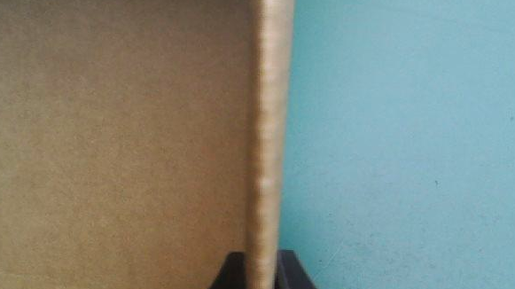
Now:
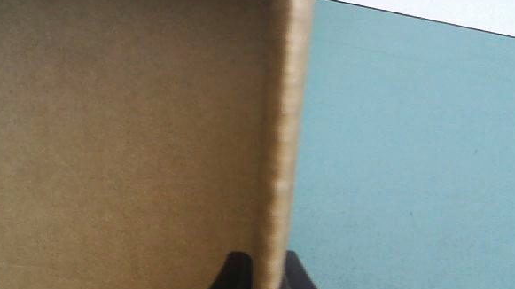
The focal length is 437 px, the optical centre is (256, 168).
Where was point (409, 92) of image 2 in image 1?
[443, 54]
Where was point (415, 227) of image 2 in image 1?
[439, 195]
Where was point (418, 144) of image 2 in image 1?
[449, 108]
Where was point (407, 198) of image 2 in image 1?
[432, 165]
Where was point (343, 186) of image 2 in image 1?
[365, 152]
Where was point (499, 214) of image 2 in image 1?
out of view
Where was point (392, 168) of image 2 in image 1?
[418, 134]
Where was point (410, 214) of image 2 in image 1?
[435, 181]
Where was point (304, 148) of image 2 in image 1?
[327, 112]
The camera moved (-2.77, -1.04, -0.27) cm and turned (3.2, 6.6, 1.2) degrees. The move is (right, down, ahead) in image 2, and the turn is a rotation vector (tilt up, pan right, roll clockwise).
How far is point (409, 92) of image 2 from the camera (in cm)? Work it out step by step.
In image 1: (443, 54)
Lens distortion: small
Without the rotation = (443, 54) rotated by (-3.2, -6.6, -1.2) degrees = (382, 81)
Shift in x = 382 - 409 = -27 px
Pixels from centre = 382 - 256 = 126 px
Depth = (focal length * move right - pixels from centre * move ahead) / shift = (437 * (-2.77) - 126 * (-0.27)) / (-27) = (-1210.49 - (-34.02)) / (-27) = -1176.47 / (-27) = 43.6 cm
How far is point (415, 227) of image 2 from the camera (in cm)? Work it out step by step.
In image 1: (439, 195)
Lens distortion: small
Without the rotation = (439, 195) rotated by (-3.2, -6.6, -1.2) degrees = (384, 215)
Shift in x = 384 - 415 = -31 px
Pixels from centre = 384 - 256 = 128 px
Depth = (focal length * move right - pixels from centre * move ahead) / shift = (437 * (-2.77) - 128 * (-0.27)) / (-31) = (-1210.49 - (-34.56)) / (-31) = -1175.93 / (-31) = 37.9 cm
